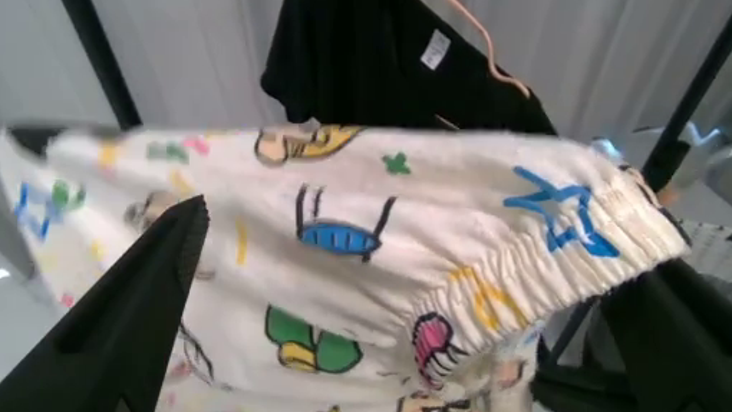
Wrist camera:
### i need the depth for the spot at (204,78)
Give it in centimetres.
129.2 cm

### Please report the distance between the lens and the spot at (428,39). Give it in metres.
0.412 m

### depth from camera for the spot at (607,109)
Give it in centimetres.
175.3 cm

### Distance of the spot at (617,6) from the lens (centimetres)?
144.2 cm

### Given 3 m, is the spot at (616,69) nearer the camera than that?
Yep

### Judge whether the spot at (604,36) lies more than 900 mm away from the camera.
Yep

